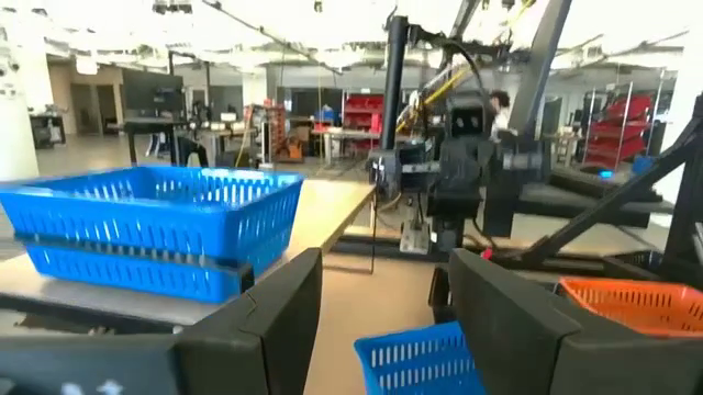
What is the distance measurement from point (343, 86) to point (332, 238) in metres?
3.76

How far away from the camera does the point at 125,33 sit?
11.983ft

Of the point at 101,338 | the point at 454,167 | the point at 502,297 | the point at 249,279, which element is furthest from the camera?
the point at 454,167

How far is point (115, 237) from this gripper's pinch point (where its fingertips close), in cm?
15.7

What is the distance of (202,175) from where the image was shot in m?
0.31

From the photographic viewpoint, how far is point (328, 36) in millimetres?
3657

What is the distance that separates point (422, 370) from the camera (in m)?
0.33

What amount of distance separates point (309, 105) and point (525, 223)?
10.620 ft

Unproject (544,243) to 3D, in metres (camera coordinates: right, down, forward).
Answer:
(0.315, 0.070, 0.588)

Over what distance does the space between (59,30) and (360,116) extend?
321.0 cm

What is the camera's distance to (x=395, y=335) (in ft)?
1.05

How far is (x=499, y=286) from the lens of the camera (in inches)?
3.06

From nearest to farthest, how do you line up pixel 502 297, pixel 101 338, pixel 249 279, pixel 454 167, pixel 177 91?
pixel 101 338
pixel 502 297
pixel 249 279
pixel 454 167
pixel 177 91

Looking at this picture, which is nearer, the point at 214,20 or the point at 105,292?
the point at 105,292

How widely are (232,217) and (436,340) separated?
9.54 inches

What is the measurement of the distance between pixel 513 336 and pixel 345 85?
399.9 centimetres

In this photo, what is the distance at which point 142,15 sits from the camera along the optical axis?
3.61 meters

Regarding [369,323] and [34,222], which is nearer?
[34,222]

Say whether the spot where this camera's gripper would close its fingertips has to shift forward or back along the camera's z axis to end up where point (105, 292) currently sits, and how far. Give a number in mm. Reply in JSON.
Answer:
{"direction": "forward", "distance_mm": 90}

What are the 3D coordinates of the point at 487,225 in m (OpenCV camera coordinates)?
(0.366, 0.068, 0.981)

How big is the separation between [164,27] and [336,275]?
13.483 feet

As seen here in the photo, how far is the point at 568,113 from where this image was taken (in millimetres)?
3330

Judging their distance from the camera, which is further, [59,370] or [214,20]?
[214,20]

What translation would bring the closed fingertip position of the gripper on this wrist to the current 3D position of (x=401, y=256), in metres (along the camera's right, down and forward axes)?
(0.073, 0.079, 0.525)

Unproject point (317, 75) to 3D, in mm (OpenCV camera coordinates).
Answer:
(-394, -1355, 3821)

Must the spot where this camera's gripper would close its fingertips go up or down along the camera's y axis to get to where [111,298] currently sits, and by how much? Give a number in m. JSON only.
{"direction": "down", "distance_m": 0.035}

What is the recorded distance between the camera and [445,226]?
2.035ft
